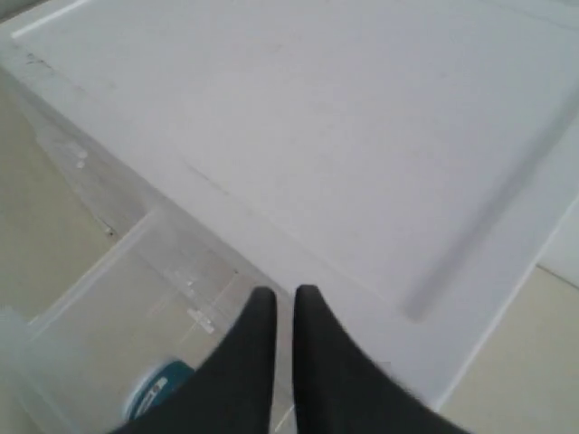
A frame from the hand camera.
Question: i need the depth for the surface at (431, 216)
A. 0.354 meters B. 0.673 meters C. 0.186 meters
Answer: C

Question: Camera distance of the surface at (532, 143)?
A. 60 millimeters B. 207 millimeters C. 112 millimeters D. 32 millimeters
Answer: B

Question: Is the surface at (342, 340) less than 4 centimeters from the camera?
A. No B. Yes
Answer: A

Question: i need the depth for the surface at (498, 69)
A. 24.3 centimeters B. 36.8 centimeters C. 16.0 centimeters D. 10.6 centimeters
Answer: A

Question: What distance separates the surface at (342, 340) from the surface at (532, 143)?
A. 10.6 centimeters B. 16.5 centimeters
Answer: B

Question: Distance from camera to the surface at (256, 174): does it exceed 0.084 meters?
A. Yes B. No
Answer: A

